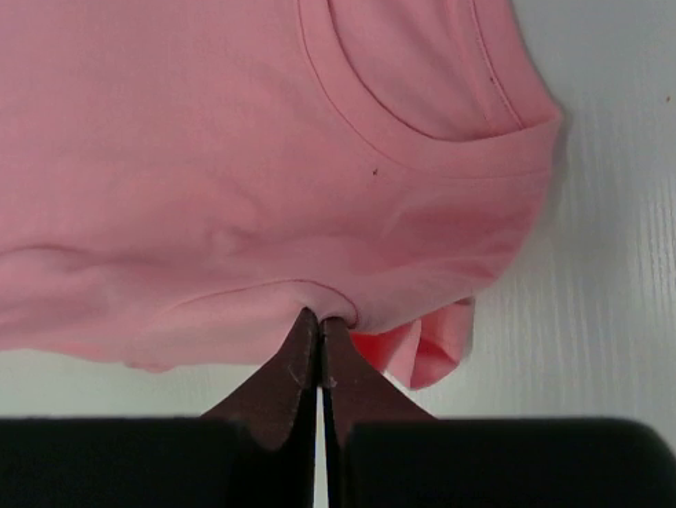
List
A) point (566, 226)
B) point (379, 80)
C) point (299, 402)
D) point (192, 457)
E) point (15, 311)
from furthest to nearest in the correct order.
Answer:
point (15, 311) > point (379, 80) > point (566, 226) > point (299, 402) > point (192, 457)

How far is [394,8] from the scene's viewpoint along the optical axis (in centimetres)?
21.7

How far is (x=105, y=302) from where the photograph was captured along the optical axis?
1.026 ft

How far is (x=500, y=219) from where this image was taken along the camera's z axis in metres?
0.209

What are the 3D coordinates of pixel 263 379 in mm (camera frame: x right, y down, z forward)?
(-13, 22, 94)

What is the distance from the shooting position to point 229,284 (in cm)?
26.6

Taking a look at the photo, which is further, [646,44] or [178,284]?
[178,284]

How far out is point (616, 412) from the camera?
0.206 m

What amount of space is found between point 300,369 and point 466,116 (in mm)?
147

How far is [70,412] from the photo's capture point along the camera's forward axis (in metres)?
0.365

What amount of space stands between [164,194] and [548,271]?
0.198 metres

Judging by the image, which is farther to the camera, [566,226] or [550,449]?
[566,226]

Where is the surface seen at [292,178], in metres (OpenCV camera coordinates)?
(-0.021, -0.035, 0.251)

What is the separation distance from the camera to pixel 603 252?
198mm

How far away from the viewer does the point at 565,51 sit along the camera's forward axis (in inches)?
7.58

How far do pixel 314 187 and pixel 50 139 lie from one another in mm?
191

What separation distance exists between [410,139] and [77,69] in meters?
0.209

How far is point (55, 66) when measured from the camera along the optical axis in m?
0.314

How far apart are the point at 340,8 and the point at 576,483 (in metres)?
0.229

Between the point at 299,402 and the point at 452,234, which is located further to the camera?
the point at 452,234

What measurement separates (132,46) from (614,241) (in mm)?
253

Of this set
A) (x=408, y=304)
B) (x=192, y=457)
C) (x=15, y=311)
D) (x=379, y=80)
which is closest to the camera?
(x=192, y=457)

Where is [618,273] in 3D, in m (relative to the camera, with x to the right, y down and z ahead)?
(0.102, 0.007, 0.197)
